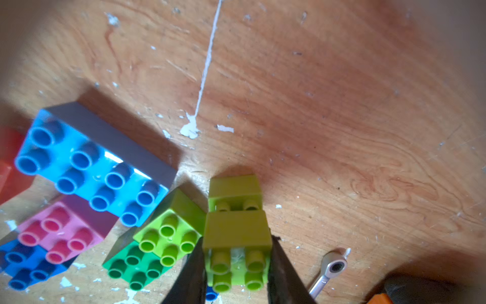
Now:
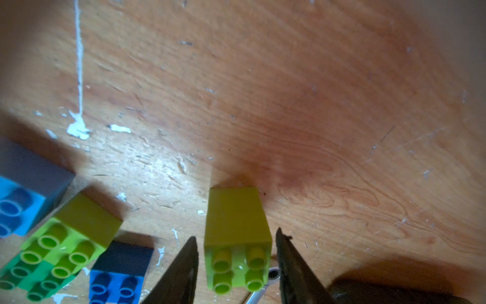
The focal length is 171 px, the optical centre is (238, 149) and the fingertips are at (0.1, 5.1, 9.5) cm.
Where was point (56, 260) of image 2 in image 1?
[162, 250]
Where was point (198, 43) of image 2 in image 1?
[307, 53]
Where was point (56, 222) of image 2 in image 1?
[172, 213]
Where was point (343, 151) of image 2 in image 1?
[413, 148]
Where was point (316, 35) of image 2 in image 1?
[406, 45]
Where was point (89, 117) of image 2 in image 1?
[202, 119]
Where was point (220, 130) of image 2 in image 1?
[311, 129]
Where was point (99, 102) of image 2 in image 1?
[213, 105]
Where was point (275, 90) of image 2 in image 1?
[363, 94]
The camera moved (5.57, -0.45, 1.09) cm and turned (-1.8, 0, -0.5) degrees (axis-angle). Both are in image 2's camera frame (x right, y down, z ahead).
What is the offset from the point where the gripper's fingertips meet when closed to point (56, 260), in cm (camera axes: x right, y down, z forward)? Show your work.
Same point in image 1: (162, 250)
Lens distortion: small
Corrected for the turn = (162, 250) rotated by (1.8, 0, 0.5) degrees = (163, 242)
Shift in x = 163 - 56 = 107 px
Pixels from centre = 163 - 238 = -75 px
Depth = (focal length * move right - pixels from centre * move ahead) / shift = (171 * 5.57 - (-75) * 1.09) / 107 = (952.47 - (-81.75)) / 107 = 1034.22 / 107 = 9.7 cm
Right of the camera ≈ -10.4 cm
Down from the camera ≈ 5.9 cm
Offset = (right, down, depth) - fingertips = (-10.4, 5.9, 9.7) - (0.1, 5.1, 9.5) = (-10.5, 0.8, 0.2) cm
Between the fingers? no
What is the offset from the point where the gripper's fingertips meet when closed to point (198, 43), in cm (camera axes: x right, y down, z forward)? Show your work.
Same point in image 1: (307, 53)
Lens distortion: small
Corrected for the turn = (307, 53) rotated by (1.8, 0, 0.5) degrees = (309, 46)
Shift in x = 309 - 198 = 111 px
Pixels from centre = 309 - 238 = 71 px
Depth = (focal length * move right - pixels from centre * move ahead) / shift = (171 * 5.57 - 71 * 1.09) / 111 = (952.47 - 77.39) / 111 = 875.08 / 111 = 7.9 cm
Right of the camera ≈ -1.8 cm
Down from the camera ≈ -4.6 cm
Offset = (right, down, depth) - fingertips = (-1.8, -4.6, 7.9) - (0.1, 5.1, 9.5) = (-1.9, -9.7, -1.6) cm
Between the fingers? no
